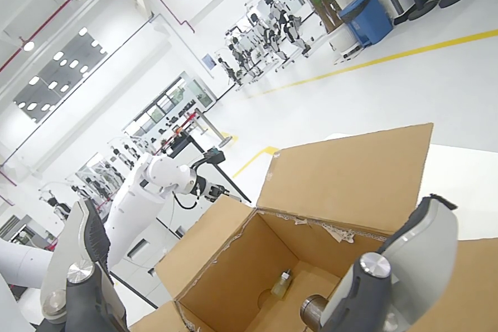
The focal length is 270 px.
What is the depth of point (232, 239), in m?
0.505
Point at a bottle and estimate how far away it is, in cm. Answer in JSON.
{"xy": [280, 288], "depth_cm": 52.6}
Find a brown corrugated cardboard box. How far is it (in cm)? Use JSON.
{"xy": [330, 202], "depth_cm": 35.9}
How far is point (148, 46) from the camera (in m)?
5.715
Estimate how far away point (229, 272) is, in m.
0.506
